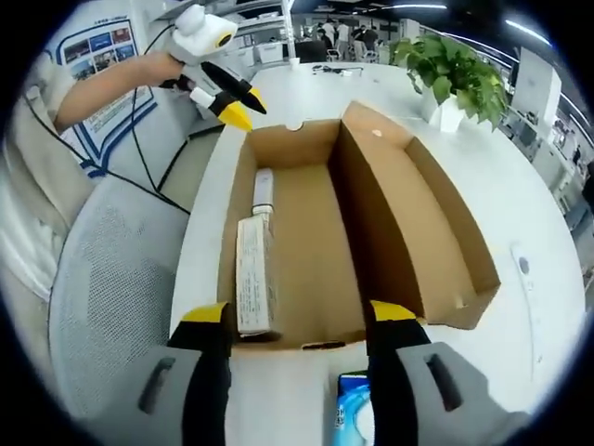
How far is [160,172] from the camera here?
161.1 centimetres

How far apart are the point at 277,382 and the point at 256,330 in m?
0.086

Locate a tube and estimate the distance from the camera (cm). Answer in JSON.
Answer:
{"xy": [264, 190], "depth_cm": 27.5}

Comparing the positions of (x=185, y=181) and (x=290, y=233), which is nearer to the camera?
(x=290, y=233)

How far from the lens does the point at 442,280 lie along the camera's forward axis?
0.456 ft

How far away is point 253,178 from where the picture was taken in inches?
11.55

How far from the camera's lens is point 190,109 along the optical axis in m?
2.010

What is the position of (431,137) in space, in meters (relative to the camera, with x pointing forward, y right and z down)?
(0.391, 0.346, -0.212)

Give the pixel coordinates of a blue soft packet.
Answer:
(353, 409)

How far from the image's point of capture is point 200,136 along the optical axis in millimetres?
2197

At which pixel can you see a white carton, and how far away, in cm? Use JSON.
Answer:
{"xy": [251, 279], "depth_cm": 16.4}

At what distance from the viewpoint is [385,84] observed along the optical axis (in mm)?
700

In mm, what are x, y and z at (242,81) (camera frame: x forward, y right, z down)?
(235, -84, -209)

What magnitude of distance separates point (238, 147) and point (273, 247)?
28.8 centimetres

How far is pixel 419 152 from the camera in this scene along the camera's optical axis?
0.953 ft

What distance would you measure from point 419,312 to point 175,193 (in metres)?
1.916

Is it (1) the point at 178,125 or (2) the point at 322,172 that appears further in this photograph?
(1) the point at 178,125

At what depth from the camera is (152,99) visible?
129.1 cm

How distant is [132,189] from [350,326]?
0.349m

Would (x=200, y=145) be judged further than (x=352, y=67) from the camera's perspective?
Yes

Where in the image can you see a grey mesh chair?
(102, 297)
